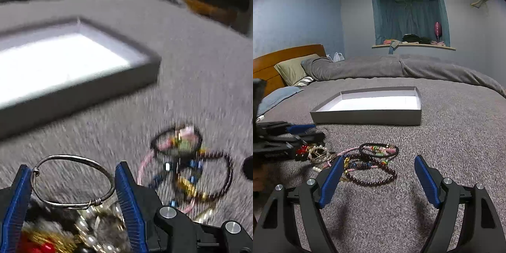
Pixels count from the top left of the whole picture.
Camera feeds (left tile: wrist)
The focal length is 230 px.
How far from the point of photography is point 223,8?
121.9 cm

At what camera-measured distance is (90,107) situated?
22.8 centimetres

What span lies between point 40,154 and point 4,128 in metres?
0.038

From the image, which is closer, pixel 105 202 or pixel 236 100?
pixel 105 202

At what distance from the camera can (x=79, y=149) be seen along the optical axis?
184mm

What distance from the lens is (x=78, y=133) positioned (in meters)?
0.197

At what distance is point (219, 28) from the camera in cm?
60.5

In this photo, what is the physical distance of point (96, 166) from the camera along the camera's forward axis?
16.2cm

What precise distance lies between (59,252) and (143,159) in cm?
10.2

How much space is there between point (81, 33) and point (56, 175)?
11.56 inches

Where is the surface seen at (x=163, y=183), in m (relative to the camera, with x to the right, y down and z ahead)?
(0.030, 0.044, 0.173)

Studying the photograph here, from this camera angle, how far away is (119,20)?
487mm

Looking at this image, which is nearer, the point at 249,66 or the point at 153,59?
the point at 153,59

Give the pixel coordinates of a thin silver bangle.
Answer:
[74, 181]

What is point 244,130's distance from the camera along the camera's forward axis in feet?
0.798

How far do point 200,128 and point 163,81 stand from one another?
0.092 metres

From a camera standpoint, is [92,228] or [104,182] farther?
[104,182]

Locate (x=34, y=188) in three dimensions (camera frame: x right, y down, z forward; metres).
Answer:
(-0.061, 0.043, 0.143)
